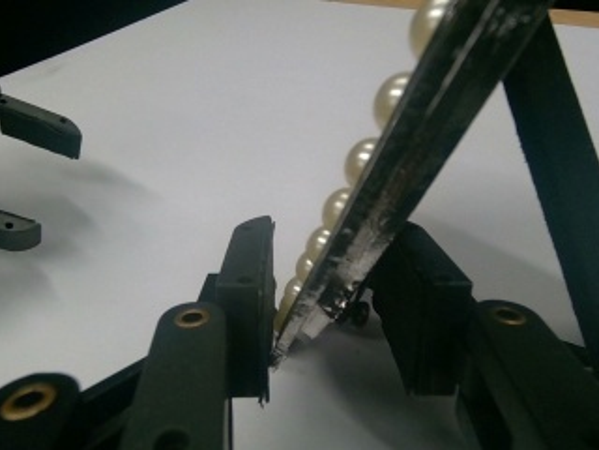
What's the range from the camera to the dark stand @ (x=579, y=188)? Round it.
Estimated at 10 cm.
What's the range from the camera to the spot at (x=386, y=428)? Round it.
Estimated at 13 cm.
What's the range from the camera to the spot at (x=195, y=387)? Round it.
Estimated at 5 cm.
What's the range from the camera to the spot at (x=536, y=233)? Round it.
Estimated at 18 cm.
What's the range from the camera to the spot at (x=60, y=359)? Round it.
Estimated at 17 cm.
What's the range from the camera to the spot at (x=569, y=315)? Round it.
Estimated at 16 cm.
